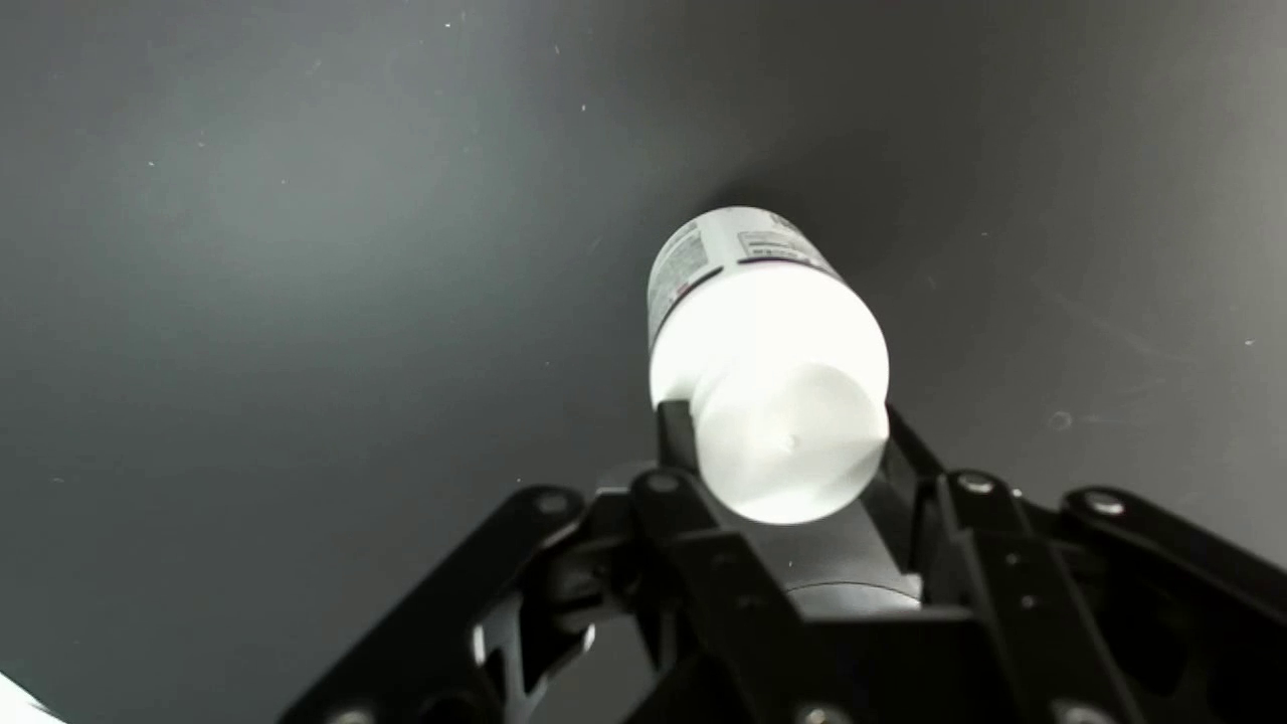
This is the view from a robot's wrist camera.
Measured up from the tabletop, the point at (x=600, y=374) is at 0 centimetres.
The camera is 27 centimetres above the tabletop.
